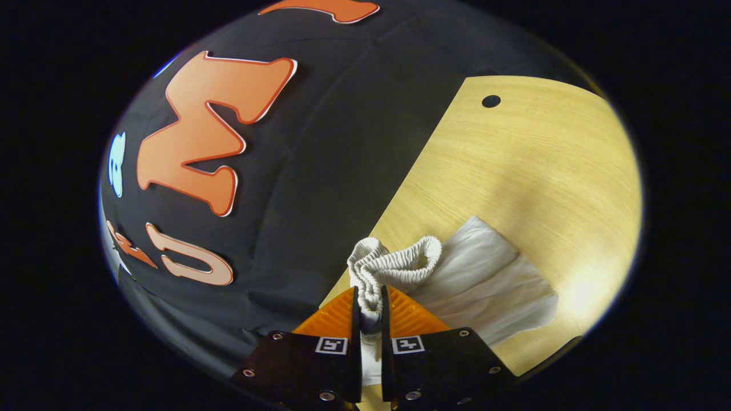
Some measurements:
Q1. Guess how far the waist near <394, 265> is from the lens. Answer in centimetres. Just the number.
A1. 15.7

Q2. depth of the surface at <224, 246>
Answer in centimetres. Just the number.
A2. 33.3

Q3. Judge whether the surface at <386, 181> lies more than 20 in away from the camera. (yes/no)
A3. no

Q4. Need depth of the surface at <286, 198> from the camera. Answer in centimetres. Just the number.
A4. 34.2

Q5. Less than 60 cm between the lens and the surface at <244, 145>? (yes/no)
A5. yes

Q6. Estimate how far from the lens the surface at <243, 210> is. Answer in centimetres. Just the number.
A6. 31.5

